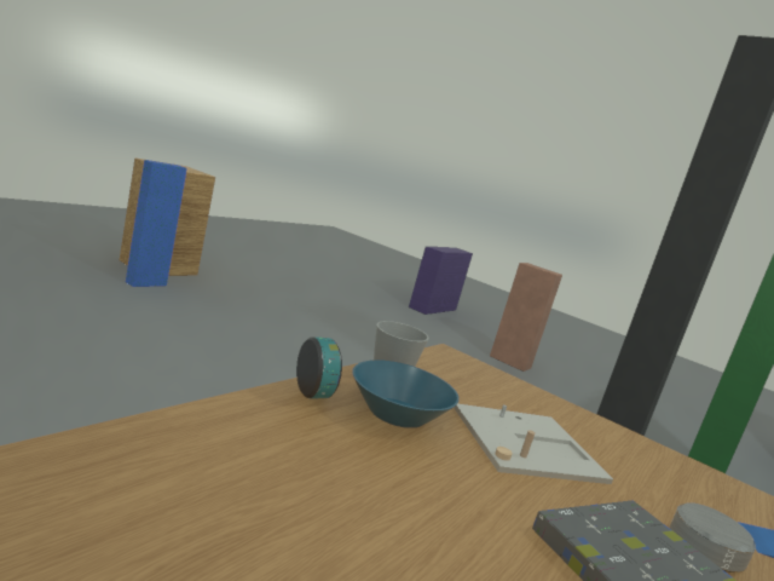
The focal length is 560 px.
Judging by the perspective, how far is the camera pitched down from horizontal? ~13°
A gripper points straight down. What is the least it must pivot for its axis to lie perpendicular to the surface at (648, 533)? ~0°
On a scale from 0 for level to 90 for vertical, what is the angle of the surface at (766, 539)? ~8°
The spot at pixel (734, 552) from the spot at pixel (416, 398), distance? ~429 mm
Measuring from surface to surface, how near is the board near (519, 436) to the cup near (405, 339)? ~91 mm
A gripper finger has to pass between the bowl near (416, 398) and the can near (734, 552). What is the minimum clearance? ~293 mm
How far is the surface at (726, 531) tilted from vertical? ~90°
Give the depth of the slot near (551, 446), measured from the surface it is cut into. ~7 mm
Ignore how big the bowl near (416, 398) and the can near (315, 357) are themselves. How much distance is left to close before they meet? ~20 mm
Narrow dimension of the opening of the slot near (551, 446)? ~53 mm
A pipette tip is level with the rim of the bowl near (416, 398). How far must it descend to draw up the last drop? ~45 mm
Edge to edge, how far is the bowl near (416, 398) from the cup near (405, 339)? ~20 mm
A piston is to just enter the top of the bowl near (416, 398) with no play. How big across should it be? ~151 mm
